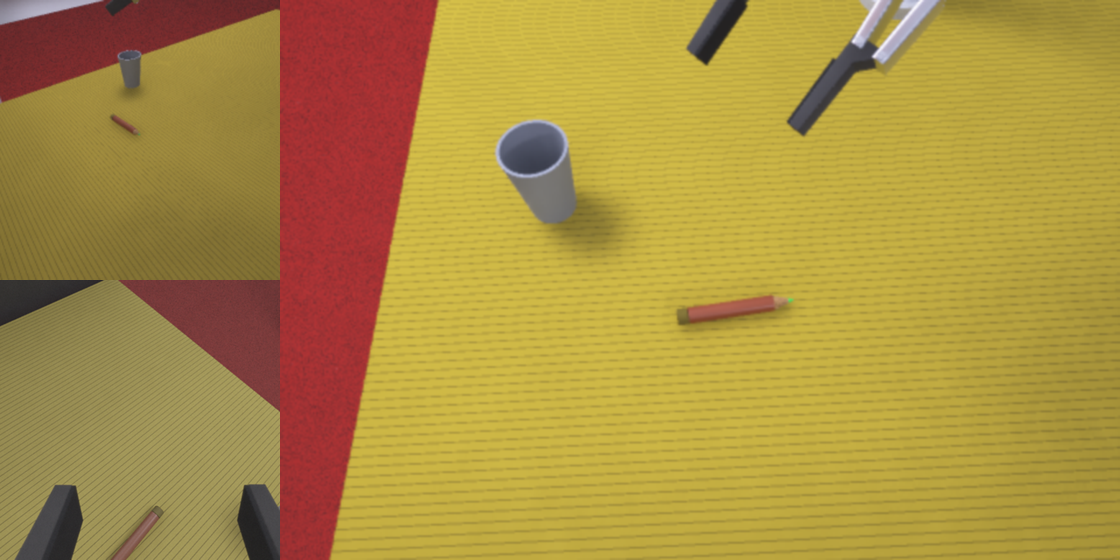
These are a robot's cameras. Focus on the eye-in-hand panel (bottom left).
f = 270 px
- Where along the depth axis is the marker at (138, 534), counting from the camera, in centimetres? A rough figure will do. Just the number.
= 36
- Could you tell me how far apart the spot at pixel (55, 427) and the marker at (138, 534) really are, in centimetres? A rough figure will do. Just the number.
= 22
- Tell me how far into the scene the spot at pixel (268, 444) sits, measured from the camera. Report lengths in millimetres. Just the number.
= 456
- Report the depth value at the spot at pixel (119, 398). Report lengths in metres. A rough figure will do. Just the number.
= 0.49
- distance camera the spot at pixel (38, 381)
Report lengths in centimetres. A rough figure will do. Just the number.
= 49
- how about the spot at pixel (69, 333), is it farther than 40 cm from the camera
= yes
